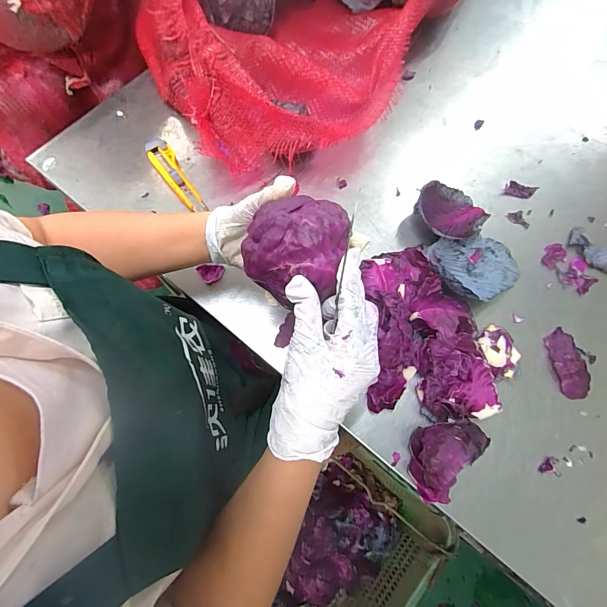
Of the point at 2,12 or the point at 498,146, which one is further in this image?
the point at 498,146

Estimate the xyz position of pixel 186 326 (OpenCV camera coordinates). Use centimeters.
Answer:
(-12.7, 2.5, 37.4)

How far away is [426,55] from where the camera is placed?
666mm

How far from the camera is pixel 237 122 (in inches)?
20.98

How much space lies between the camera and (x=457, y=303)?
45.8 centimetres

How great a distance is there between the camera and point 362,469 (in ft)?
3.665

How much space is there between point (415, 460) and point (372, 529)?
0.808 meters

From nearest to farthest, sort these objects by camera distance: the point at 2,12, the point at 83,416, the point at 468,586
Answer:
the point at 83,416
the point at 2,12
the point at 468,586

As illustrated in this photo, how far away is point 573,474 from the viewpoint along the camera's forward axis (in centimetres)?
43.4

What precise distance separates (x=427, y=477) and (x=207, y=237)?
0.392m

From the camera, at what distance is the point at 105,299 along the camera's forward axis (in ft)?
0.888

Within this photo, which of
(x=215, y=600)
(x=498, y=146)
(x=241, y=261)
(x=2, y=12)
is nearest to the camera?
(x=215, y=600)

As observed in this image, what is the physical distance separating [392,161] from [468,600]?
1251mm

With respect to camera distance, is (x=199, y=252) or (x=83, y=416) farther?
(x=199, y=252)

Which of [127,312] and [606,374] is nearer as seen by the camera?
[127,312]

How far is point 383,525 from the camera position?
1.052m

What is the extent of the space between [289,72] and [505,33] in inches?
18.30

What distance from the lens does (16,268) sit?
23.1 centimetres

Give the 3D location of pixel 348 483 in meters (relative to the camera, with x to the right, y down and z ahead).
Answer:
(0.144, 0.570, 1.084)

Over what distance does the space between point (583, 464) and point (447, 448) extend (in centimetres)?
17.7

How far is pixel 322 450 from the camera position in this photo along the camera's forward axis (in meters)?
0.277

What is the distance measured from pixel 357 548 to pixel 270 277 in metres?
1.061

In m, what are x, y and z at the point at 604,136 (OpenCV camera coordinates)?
(0.549, -0.305, 0.626)
